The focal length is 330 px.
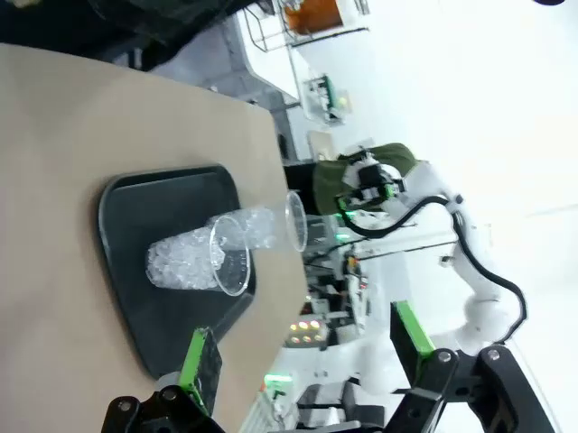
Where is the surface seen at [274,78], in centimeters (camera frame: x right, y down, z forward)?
(-5.3, -48.9, 103.8)

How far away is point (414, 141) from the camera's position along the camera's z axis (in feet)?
11.166

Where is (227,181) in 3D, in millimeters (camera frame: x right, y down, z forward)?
(-117, -75, 602)

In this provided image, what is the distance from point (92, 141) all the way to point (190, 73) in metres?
2.000

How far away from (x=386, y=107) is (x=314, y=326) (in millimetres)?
2444

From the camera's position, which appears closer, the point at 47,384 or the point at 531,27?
the point at 47,384

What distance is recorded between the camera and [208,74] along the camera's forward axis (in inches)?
88.79

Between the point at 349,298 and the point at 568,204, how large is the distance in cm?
302.1

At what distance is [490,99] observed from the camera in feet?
9.991

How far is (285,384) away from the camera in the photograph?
0.872 metres

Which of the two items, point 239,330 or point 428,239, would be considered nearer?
point 239,330

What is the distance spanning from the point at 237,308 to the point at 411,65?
360.1 cm

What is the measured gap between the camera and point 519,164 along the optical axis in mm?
3083

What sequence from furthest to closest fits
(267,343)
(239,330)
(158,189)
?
(267,343) → (239,330) → (158,189)

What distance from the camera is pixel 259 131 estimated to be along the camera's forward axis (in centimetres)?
82.6

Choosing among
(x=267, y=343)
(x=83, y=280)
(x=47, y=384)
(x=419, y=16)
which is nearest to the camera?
(x=47, y=384)

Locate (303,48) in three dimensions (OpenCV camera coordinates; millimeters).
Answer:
(168, -2068, 3521)

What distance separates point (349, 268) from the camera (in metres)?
2.628

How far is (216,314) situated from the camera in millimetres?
497

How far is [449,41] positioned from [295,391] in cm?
381.5

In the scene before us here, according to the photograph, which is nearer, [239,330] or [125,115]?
[125,115]

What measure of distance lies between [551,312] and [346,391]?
2.645m

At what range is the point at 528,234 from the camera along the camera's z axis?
3.183m
